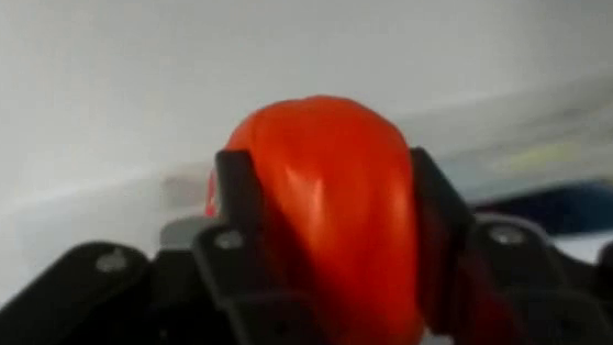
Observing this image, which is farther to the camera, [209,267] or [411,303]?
[411,303]

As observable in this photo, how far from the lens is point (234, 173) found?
0.154 metres

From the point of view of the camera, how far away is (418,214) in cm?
15.3

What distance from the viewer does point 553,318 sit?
4.18 inches

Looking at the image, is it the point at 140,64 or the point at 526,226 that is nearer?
the point at 526,226

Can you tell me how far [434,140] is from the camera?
0.331m

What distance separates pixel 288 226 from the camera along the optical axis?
14.8 centimetres

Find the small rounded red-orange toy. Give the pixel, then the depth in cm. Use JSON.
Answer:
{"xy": [342, 221], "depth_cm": 14.7}

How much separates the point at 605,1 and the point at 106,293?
28.2cm

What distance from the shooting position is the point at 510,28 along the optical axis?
1.081 feet

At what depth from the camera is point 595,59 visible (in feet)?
1.134

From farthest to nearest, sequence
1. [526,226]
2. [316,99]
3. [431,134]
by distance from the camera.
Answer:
[431,134] → [316,99] → [526,226]

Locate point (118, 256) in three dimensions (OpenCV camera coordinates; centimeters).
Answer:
(-2.8, 1.2, 11.8)

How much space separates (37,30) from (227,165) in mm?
156

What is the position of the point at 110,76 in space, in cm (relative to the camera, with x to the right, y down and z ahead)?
(-7.3, -3.6, 29.4)

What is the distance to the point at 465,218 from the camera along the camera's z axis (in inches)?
5.56

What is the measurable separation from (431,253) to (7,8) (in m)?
0.194

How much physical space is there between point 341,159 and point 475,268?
3.5 cm
